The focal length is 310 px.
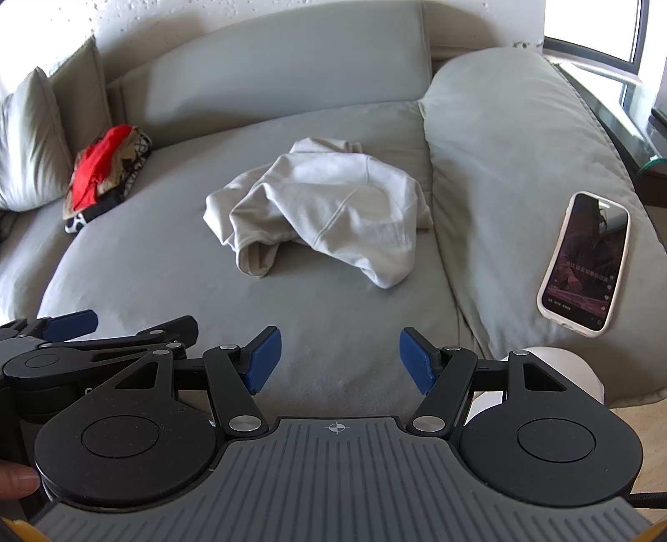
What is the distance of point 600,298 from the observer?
0.752 feet

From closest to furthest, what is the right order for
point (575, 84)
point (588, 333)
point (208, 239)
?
point (588, 333), point (208, 239), point (575, 84)

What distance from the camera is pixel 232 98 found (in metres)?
0.658

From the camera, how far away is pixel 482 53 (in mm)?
522

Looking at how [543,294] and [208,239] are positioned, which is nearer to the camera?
[543,294]

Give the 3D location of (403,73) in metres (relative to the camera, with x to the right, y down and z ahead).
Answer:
(0.132, -0.422, 0.569)

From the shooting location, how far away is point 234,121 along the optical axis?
690 mm

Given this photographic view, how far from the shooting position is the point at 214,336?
315mm

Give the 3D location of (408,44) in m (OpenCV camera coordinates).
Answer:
(0.143, -0.482, 0.533)

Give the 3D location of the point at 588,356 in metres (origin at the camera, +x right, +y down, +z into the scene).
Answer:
(0.241, 0.086, 0.226)

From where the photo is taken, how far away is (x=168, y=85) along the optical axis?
65.8 centimetres

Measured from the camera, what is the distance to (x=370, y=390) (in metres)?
0.261

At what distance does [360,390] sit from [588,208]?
322 mm

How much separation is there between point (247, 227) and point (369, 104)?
17.42 inches

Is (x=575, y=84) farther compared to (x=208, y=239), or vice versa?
(x=575, y=84)

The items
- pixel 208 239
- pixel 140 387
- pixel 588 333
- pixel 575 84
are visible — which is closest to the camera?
pixel 140 387

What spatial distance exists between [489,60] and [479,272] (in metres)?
0.502

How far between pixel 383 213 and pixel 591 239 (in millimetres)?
242

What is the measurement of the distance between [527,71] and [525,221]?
14.85 inches

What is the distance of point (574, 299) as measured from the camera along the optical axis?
246 millimetres

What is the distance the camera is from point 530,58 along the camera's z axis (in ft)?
1.532

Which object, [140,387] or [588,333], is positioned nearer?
[140,387]

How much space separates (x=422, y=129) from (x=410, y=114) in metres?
0.054
